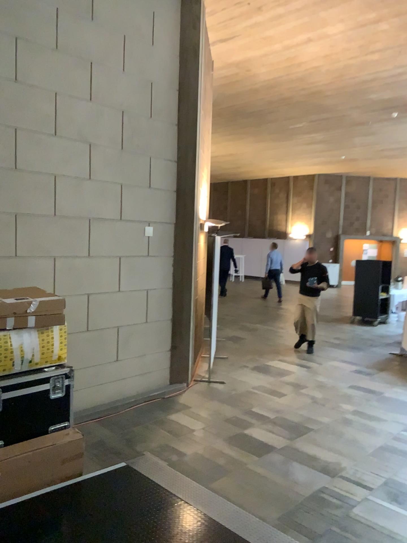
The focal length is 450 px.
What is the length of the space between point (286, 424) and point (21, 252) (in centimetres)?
311

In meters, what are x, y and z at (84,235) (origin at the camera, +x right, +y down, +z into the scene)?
(-1.24, -0.36, 4.72)

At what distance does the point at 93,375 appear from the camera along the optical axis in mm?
4875

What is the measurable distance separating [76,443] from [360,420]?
295 cm

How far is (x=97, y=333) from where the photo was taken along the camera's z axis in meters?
4.88

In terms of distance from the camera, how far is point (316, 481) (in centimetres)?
358

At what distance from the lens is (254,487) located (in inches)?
136

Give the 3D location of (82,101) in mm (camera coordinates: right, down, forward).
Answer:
(-1214, -1676, 4527)

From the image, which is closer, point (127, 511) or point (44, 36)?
point (127, 511)

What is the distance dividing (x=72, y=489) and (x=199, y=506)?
3.30ft

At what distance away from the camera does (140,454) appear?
3932 mm

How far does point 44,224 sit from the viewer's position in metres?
4.40

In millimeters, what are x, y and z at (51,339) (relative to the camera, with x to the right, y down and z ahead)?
(-1218, 551, 3602)

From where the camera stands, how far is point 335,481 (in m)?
3.59

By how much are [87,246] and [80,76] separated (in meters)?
1.67

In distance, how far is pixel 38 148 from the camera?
4281 mm

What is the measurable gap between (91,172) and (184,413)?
2719mm

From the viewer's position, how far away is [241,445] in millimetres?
4145

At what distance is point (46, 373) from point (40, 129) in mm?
2282
